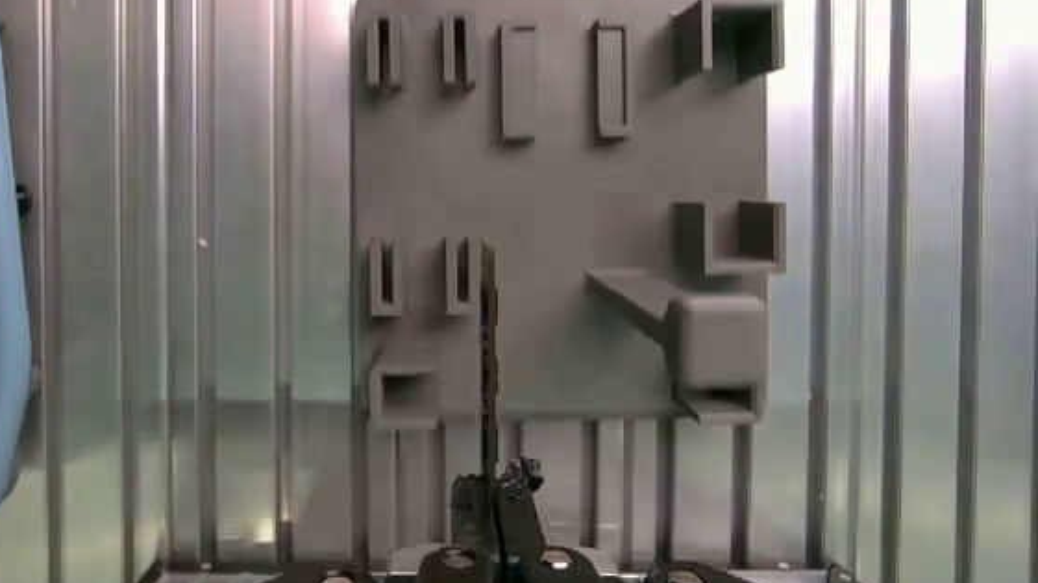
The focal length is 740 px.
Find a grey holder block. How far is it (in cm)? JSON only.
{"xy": [748, 247], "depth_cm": 35.8}
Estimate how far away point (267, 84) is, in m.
0.373
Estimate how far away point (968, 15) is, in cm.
37.6
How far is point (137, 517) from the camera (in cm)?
37.9
